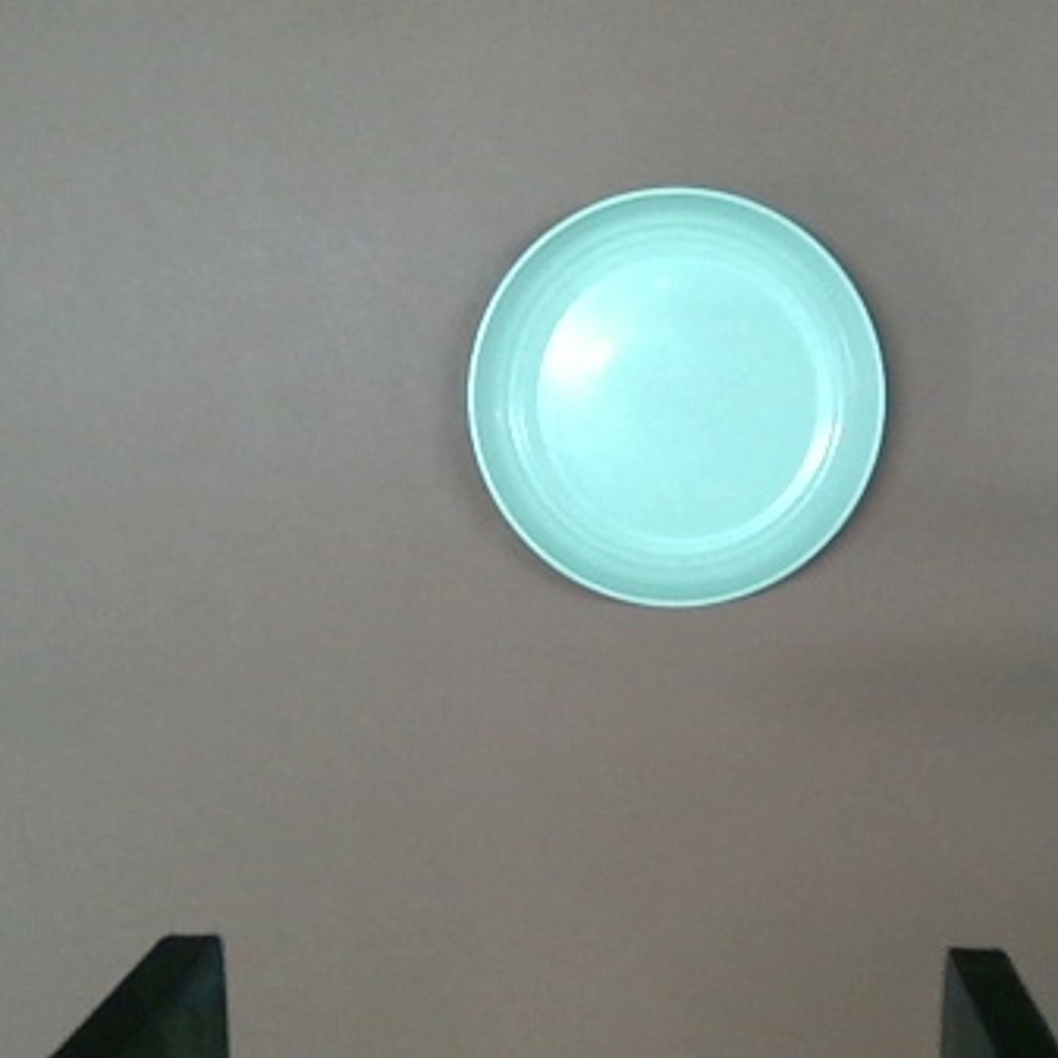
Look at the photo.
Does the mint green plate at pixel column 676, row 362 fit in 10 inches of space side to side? Yes
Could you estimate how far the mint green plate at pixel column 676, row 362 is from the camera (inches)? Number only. 23.6
